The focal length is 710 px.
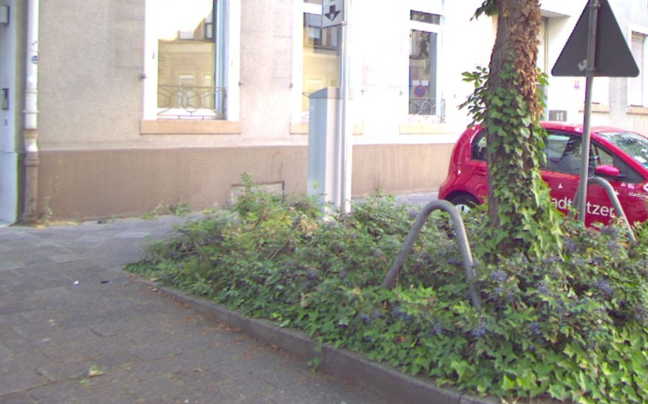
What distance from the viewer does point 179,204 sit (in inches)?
371

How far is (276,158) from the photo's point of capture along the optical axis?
34.2 ft

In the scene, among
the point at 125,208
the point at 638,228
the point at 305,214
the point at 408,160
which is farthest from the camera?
the point at 408,160

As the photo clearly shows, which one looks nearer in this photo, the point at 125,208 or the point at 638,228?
the point at 638,228

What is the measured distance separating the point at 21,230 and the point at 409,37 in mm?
9207

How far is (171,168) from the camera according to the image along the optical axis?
30.6ft

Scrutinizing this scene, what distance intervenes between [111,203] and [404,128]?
17.6 ft

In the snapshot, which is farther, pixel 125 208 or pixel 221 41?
pixel 221 41

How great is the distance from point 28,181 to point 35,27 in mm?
1656

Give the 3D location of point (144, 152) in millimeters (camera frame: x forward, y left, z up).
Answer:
(9086, 2254, 619)

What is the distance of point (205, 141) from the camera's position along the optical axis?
9716mm

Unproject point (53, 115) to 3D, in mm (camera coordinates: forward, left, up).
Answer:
(8368, 3119, 983)

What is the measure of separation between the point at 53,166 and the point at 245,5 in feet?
11.1

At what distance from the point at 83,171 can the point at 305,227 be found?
3.34 m

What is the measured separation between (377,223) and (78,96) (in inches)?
164

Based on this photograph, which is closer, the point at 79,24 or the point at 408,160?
the point at 79,24

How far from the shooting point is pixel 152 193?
9196mm

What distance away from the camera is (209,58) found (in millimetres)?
9757

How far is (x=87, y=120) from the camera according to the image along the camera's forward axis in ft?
28.3

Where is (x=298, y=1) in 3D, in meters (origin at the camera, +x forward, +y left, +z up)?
(10.50, 0.39, 2.91)

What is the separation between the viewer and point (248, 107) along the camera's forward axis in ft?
33.1

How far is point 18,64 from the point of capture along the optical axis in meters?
8.07

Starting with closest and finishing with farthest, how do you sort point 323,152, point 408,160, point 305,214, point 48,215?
point 305,214 < point 323,152 < point 48,215 < point 408,160
